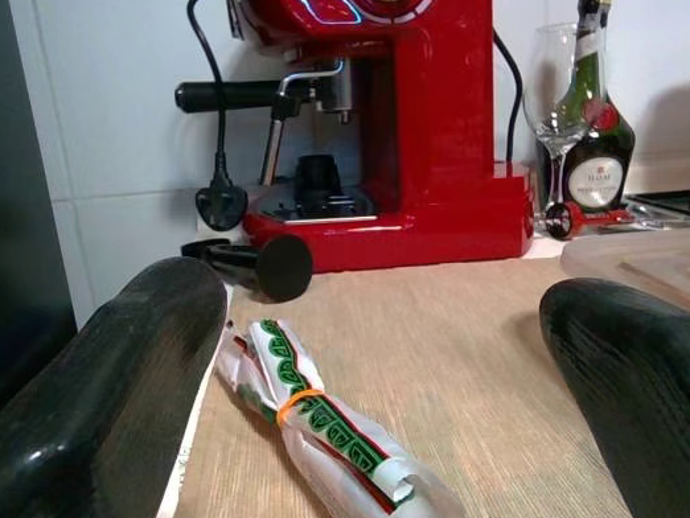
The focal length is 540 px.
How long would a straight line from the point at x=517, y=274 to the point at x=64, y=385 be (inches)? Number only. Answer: 15.7
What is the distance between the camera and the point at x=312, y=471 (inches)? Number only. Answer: 7.4
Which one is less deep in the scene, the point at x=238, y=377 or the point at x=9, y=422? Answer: point at x=9, y=422
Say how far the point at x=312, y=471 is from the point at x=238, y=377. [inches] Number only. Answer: 3.0
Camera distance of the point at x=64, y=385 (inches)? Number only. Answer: 2.5
